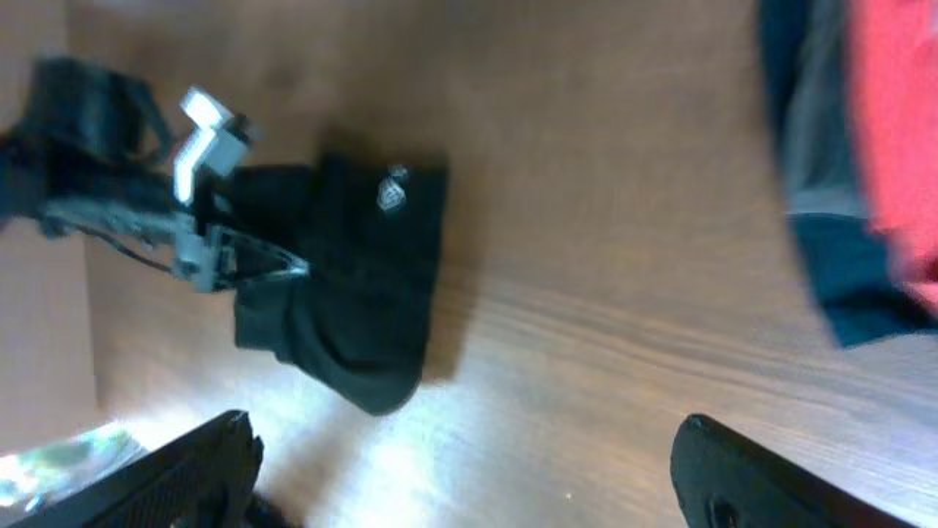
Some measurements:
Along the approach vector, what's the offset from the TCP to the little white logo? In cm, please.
About 30.8 centimetres.
